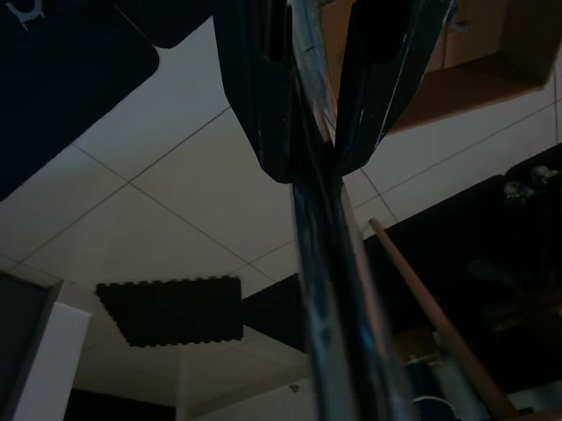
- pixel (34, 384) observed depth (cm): 93
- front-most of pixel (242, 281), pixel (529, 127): pixel (529, 127)
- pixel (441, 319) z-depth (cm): 91
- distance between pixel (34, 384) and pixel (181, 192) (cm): 65
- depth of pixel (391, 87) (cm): 7
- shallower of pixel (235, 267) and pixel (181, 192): pixel (181, 192)
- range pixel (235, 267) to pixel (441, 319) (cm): 65
